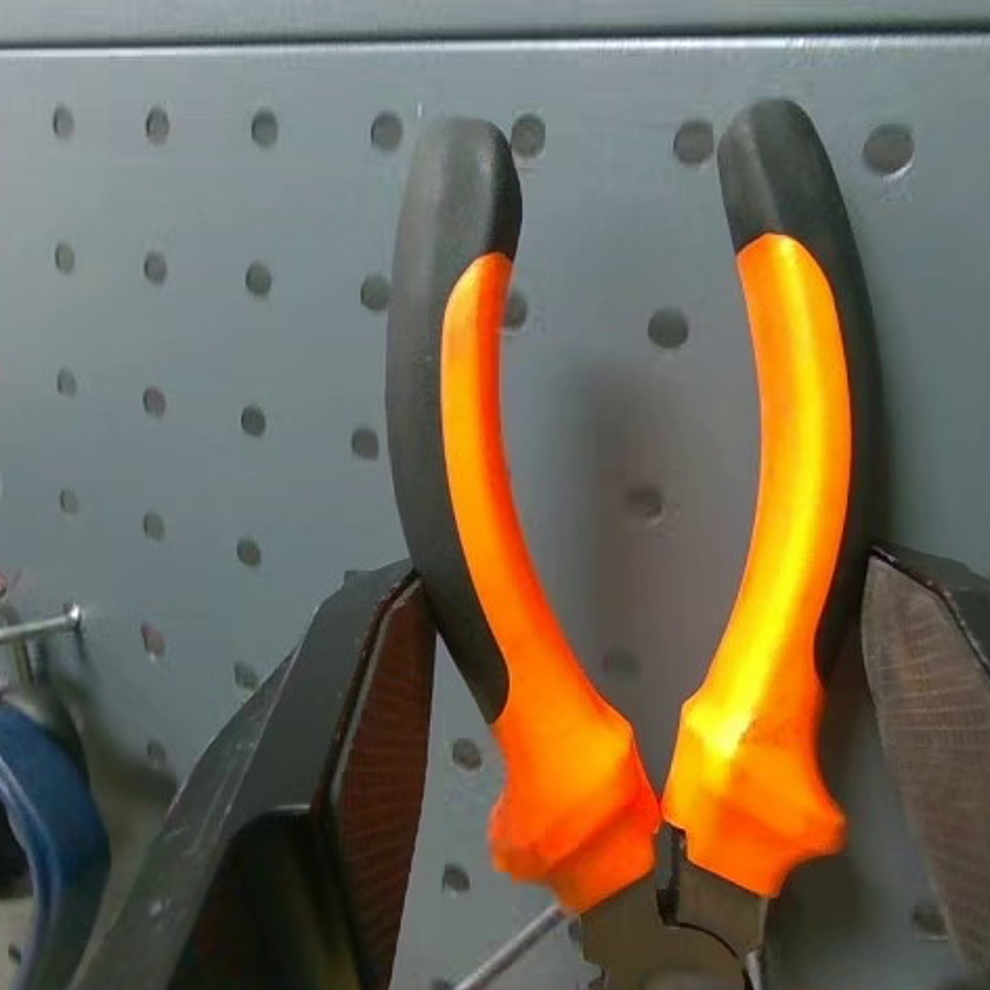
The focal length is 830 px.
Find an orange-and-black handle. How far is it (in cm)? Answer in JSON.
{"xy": [575, 812], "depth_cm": 8.9}
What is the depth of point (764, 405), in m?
0.095
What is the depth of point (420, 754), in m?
0.089
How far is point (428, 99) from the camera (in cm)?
11.8
